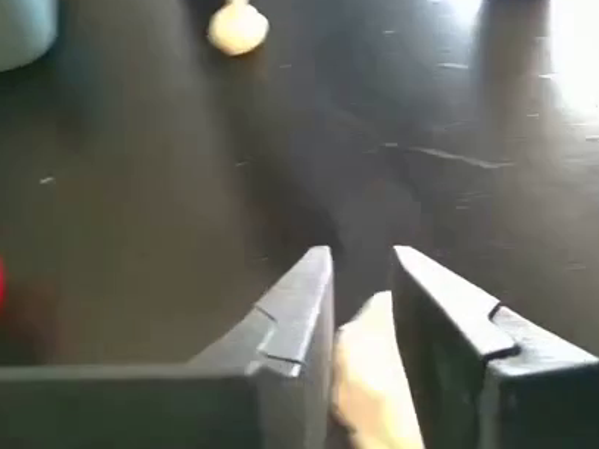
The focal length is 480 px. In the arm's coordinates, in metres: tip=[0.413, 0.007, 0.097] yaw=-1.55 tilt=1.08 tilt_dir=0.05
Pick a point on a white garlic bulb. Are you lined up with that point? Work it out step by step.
White garlic bulb: at (367, 376)
Going straight down, the gripper lands at: (365, 361)
Gap right in the picture ≈ 0.001 m
Gap up in the picture ≈ -0.005 m
Picture right, in the arm's axes = (cos(yaw), sin(yaw)) = (cos(-1.55), sin(-1.55)) = (0.021, -1.000)
Picture up, in the arm's axes = (-sin(yaw), cos(yaw)) = (1.000, 0.021)
Move = gap right × picture right + gap up × picture up = 0.001 × (0.021, -1.000) + (-0.005) × (1.000, 0.021) = (-0.005, -0.001) m
Goal = tip + move = (0.413, 0.007) + (-0.005, -0.001) = (0.408, 0.006) m
Length of the move = √((-0.005)² + (-0.001)²) = 0.005 m
Lined up (within 0.02 m)? 0.005 < 0.02, so yes
